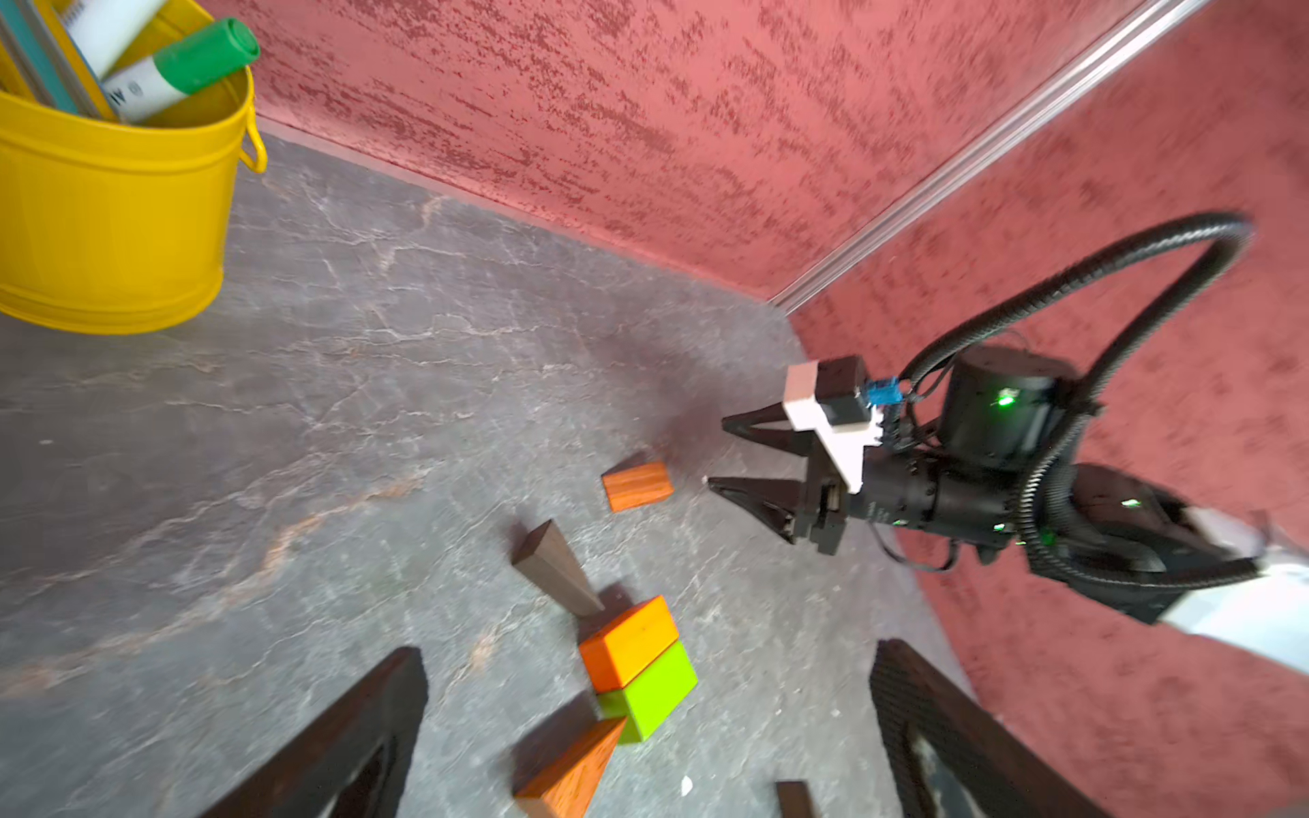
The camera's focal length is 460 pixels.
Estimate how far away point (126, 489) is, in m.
0.195
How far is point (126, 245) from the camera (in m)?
0.185
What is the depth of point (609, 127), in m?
0.444
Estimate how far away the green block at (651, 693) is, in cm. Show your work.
True size ≈ 3.1 cm
Opposite edges: (638, 675), (668, 717)
Size in pixels = √((668 - 638)² + (717 - 675)²) = 52 px
Distance = focal length × true size / size in pixels = 460 × 3.1 / 52 = 27.4 cm
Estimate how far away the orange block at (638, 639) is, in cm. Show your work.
True size ≈ 6.5 cm
Opposite edges: (589, 674), (671, 617)
Size in pixels = √((671 - 589)² + (674 - 617)²) = 100 px
Distance = focal length × true size / size in pixels = 460 × 6.5 / 100 = 29.9 cm
